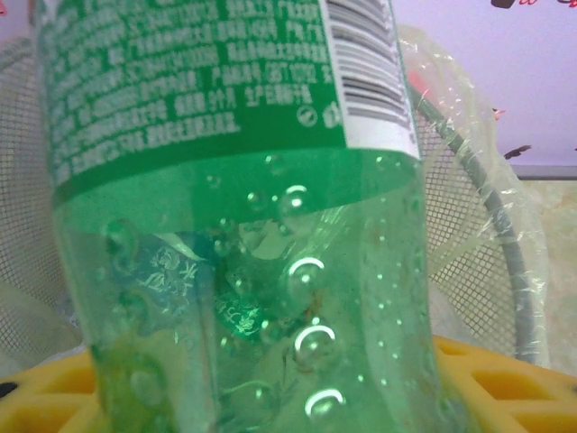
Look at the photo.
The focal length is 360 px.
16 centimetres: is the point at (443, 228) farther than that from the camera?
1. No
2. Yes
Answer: 2
